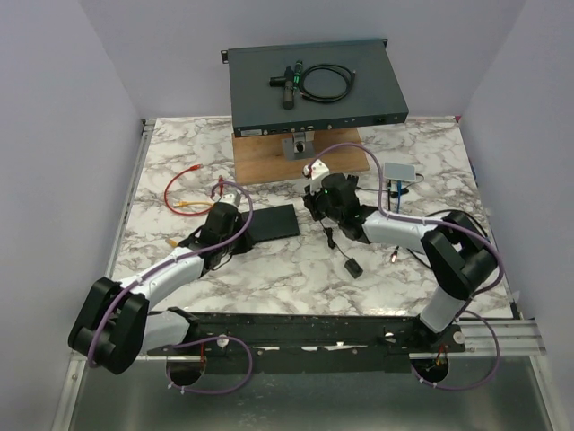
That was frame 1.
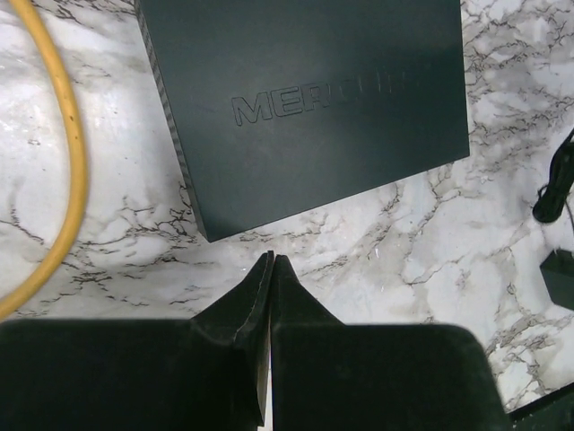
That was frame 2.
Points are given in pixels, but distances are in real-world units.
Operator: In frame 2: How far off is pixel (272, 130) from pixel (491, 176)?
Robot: Just about 184 millimeters.
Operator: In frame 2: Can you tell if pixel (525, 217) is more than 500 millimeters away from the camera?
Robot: no
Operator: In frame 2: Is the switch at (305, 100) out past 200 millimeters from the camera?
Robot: no
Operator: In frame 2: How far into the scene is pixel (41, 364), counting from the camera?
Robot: It's about 31 millimeters away.
